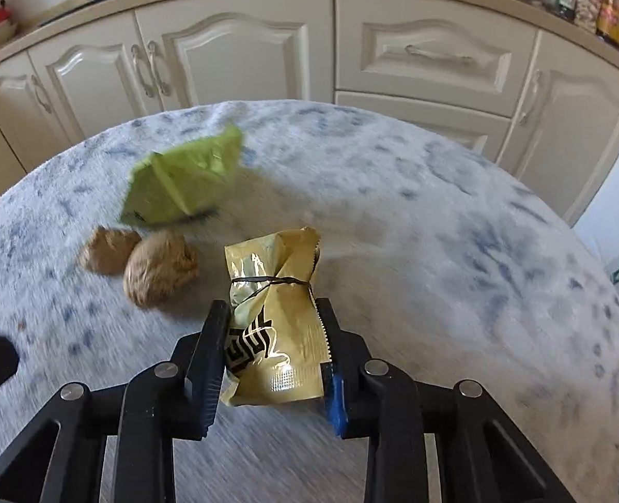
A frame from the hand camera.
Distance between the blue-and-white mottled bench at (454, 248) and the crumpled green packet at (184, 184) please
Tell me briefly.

approx 13.1 centimetres

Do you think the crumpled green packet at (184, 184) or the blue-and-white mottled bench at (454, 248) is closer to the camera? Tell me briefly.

It's the crumpled green packet.

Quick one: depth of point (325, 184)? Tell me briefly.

Roughly 17.7 centimetres.

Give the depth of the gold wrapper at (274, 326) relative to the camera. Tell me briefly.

9.6 centimetres from the camera.

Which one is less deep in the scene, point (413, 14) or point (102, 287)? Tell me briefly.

It's point (102, 287).

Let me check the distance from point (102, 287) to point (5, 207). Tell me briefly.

About 15.9 centimetres.

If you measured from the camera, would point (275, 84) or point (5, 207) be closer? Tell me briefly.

Should be point (5, 207).

